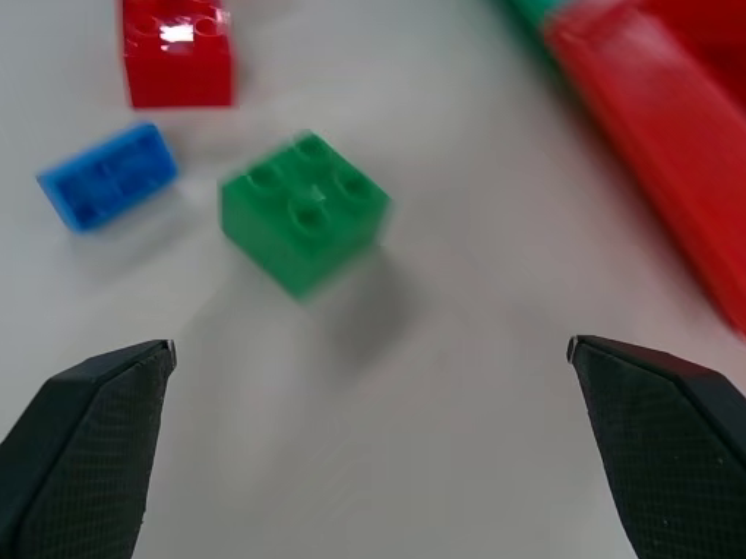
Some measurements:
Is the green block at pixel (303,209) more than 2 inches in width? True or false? False.
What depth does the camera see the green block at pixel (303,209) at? 15.1 centimetres.
